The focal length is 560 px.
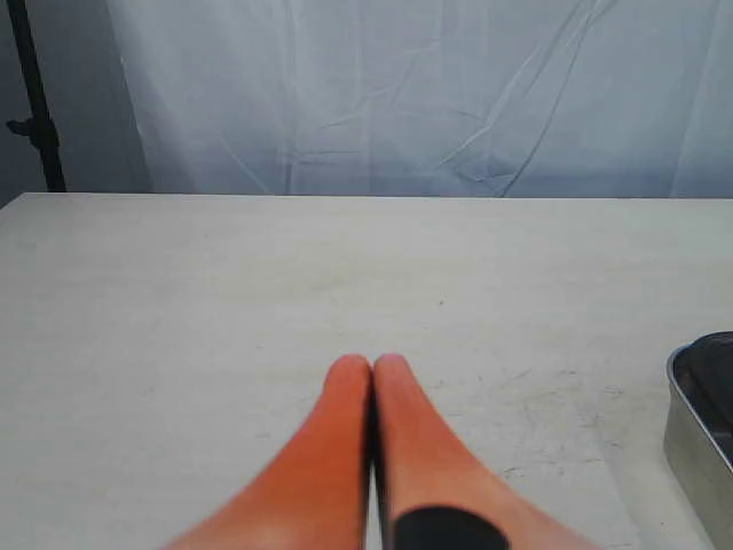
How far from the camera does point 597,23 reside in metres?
0.655

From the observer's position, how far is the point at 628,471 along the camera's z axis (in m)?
0.339

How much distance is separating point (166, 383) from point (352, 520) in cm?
37.4

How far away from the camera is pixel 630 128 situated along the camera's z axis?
715 millimetres

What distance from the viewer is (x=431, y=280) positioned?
1.730 feet

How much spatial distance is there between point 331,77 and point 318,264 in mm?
266

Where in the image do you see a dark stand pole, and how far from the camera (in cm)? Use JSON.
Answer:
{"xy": [33, 104], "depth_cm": 68.5}

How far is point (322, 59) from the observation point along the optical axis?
2.240ft

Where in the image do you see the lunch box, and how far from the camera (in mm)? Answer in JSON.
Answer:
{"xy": [701, 440], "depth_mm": 295}

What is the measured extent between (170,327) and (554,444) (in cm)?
30.3

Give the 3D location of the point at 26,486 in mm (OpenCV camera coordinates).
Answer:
(-196, 137, 329)

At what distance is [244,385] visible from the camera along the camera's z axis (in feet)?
1.317

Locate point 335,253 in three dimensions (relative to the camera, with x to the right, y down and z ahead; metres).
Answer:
(-0.031, 0.005, 0.571)

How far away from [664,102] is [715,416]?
51.6cm

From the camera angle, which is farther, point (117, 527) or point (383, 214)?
point (383, 214)

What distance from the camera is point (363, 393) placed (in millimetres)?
98

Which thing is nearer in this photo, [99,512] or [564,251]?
[99,512]

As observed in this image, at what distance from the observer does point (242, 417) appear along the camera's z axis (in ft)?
1.231

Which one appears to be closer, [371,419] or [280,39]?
[371,419]
